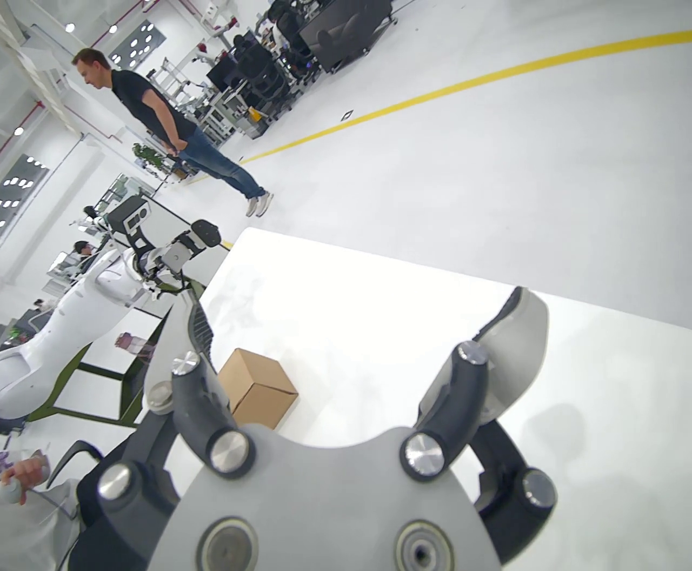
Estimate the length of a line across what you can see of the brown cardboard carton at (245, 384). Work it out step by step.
Real span: about 11.5 cm
Endpoints: (222, 367), (285, 413)
Apparent span = sqrt((285 - 222)^2 + (413 - 367)^2) = 78 px
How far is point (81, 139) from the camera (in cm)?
492.4
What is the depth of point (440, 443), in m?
0.057
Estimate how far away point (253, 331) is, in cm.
51.3
